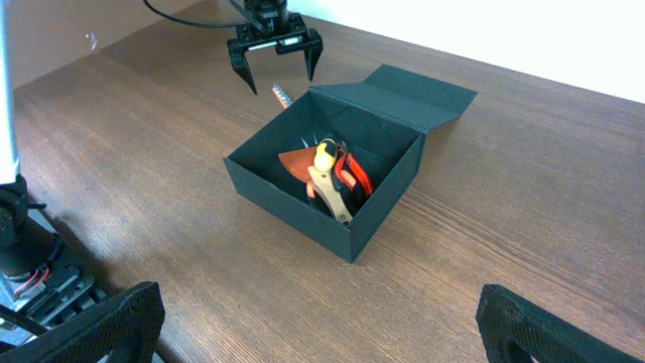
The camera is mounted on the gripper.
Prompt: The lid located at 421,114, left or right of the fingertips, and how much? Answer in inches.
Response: Right: 5.8 inches

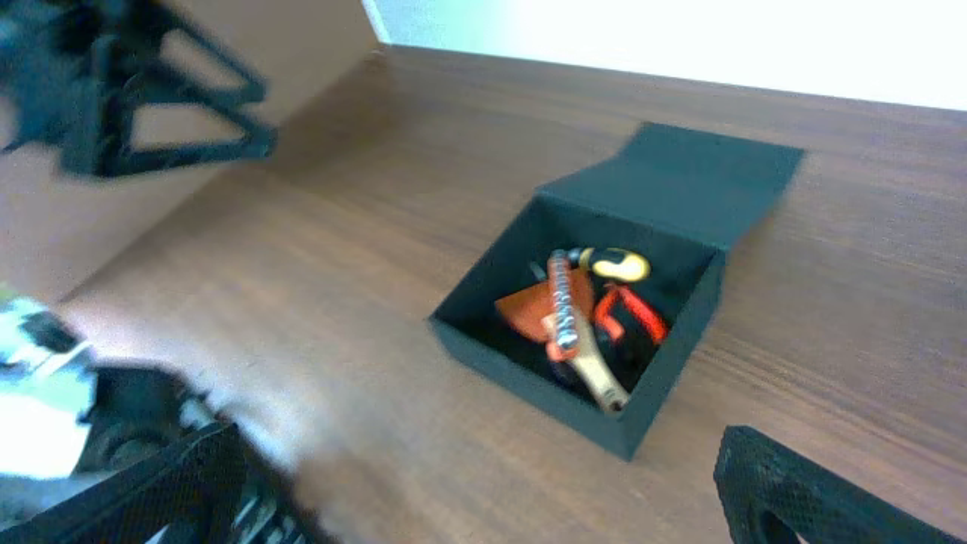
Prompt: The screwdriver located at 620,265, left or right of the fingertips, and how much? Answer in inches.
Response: Right: 5.3 inches

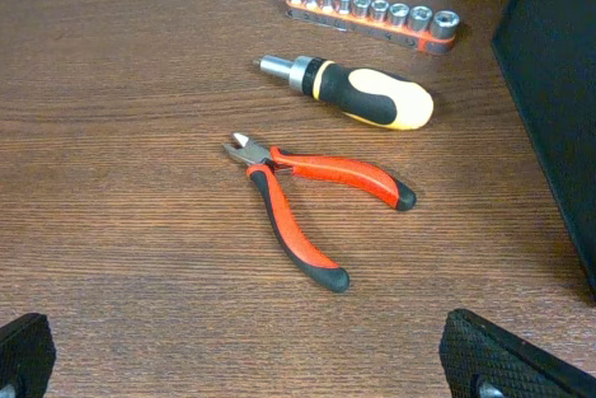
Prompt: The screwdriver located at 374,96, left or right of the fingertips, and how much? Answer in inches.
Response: Right: 2.7 inches

